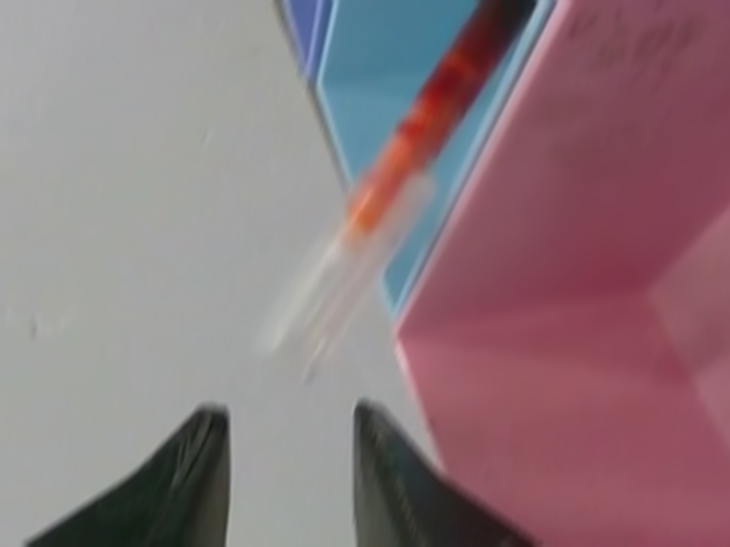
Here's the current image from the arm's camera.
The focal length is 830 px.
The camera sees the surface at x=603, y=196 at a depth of 165 millimetres.
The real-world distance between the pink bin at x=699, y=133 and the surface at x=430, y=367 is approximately 73 millimetres.
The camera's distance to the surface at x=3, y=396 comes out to 372 millimetres.
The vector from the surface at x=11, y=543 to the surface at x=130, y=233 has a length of 171 millimetres.
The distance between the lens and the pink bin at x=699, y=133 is 155 millimetres.
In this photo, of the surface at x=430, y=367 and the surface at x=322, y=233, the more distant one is the surface at x=322, y=233.
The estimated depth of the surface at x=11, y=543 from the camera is 336 millimetres.
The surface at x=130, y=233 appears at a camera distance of 435 millimetres.
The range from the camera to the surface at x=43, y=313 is 399 millimetres.
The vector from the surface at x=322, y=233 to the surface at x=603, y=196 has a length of 300 millimetres.
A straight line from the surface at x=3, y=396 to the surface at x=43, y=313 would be 48 millimetres long.
